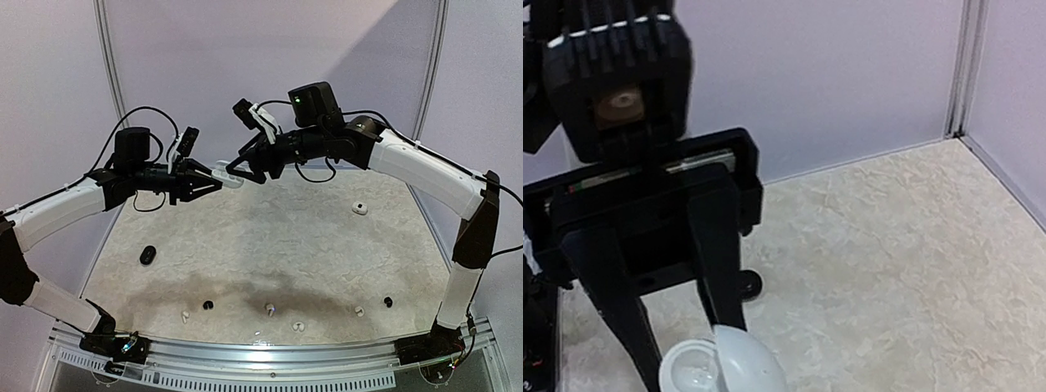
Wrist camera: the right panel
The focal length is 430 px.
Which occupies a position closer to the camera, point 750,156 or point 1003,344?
point 750,156

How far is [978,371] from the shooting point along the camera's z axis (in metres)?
0.416

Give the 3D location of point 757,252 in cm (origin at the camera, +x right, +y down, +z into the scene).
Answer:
(-3.6, 7.6, 57.4)

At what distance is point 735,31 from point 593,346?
457 millimetres

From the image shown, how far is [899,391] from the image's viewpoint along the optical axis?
411 mm

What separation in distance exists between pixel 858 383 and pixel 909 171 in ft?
1.216

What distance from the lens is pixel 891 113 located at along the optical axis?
0.725 metres

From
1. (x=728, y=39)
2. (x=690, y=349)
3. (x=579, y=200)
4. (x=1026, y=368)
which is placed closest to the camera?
(x=690, y=349)

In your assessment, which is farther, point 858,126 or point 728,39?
point 858,126

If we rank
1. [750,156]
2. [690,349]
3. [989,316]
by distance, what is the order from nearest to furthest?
[690,349], [750,156], [989,316]

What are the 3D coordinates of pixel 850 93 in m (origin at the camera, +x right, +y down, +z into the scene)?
(0.108, -0.167, 0.676)

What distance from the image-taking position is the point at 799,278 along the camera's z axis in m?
0.537

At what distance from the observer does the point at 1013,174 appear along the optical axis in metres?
0.656

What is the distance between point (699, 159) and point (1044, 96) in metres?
0.576

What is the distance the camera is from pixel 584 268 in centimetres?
13.1

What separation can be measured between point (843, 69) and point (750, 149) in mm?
514

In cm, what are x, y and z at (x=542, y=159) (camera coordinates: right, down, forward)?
(-37.8, -6.3, 59.2)

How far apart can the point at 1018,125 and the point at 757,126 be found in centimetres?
42.2

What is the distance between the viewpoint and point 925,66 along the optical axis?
2.237 feet

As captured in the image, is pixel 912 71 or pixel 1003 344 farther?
pixel 912 71

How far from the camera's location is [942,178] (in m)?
0.659

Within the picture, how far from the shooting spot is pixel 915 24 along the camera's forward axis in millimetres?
624

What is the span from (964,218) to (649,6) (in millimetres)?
587
